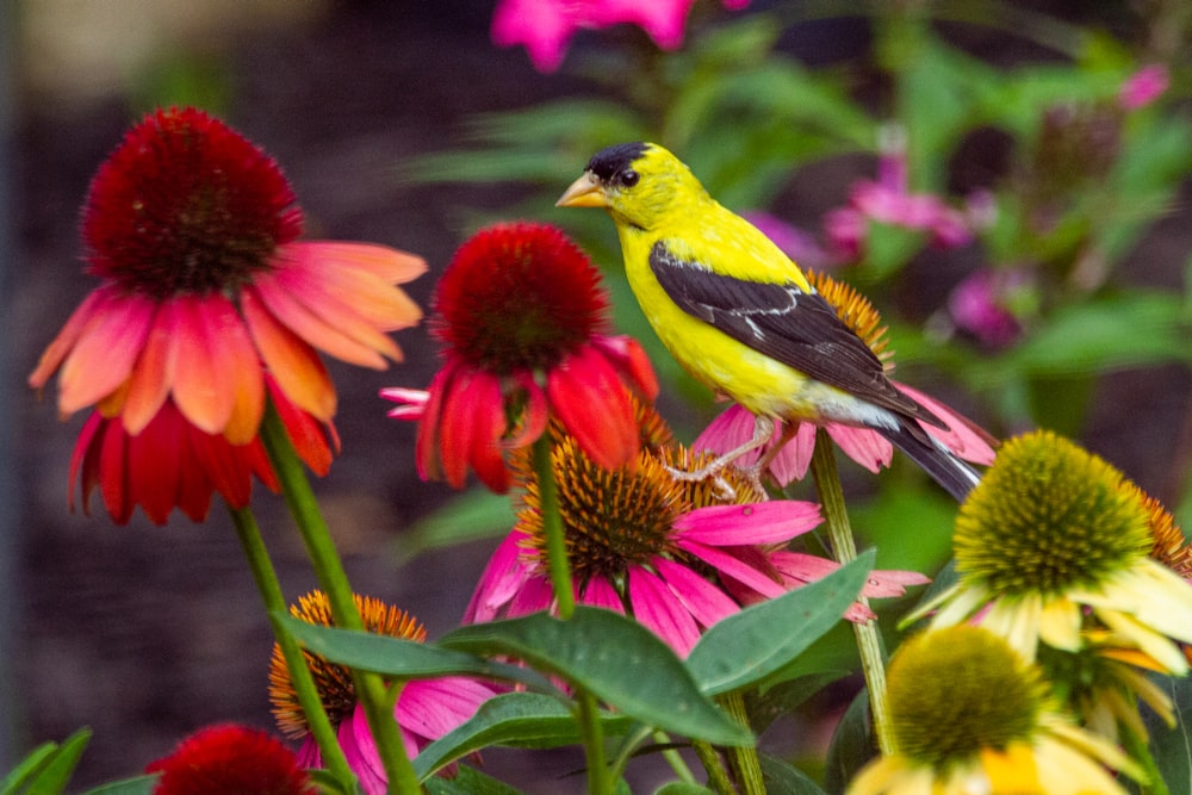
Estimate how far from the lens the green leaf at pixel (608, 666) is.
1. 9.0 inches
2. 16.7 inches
2
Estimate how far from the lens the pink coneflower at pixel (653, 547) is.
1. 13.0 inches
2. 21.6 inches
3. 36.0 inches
2
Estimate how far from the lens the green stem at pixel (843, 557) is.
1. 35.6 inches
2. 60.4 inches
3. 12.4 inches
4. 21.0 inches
4
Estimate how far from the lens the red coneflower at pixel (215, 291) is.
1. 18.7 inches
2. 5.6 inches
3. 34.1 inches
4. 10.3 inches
1
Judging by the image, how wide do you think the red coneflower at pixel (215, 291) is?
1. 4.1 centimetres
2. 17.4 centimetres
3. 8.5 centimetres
3
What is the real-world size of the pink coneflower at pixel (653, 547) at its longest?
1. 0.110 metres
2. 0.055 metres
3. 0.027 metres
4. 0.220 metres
1
